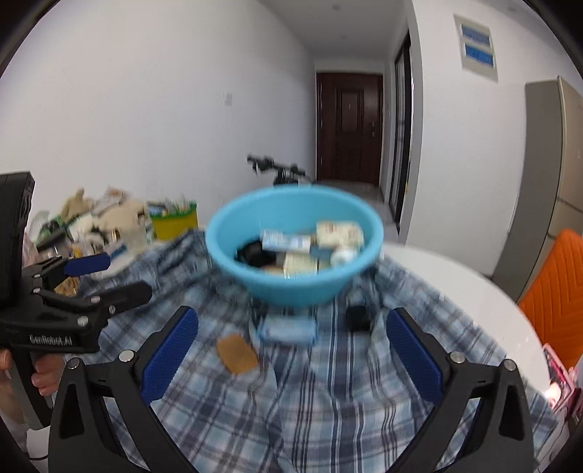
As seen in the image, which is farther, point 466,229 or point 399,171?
point 399,171

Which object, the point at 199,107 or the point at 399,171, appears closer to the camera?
the point at 199,107

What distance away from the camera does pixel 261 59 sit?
1.436 metres

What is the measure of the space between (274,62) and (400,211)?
7.209ft

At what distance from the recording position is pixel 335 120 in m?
3.578

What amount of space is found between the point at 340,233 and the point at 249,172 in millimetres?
1503

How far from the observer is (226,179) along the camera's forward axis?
140.2cm

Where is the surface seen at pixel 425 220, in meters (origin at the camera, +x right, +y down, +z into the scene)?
(0.992, -0.171, 1.423)

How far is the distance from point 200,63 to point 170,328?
4.510 ft

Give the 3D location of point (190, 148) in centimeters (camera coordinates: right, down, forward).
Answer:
(-52.5, -50.1, 102.1)

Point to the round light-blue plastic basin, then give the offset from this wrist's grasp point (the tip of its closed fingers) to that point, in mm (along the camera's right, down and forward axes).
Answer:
(292, 287), offset (1, 16, 136)

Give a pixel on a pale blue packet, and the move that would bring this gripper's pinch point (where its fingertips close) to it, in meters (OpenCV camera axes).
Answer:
(286, 329), offset (-0.006, 0.085, 0.172)

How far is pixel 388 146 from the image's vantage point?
2.946 metres

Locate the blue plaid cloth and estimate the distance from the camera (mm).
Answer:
(328, 400), 207 mm

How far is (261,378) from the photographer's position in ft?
0.796

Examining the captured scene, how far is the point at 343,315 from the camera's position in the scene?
34.4 centimetres

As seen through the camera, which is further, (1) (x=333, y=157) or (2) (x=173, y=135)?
(1) (x=333, y=157)

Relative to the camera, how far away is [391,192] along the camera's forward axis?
301.9cm

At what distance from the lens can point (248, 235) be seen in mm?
464

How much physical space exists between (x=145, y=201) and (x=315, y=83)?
3772 mm
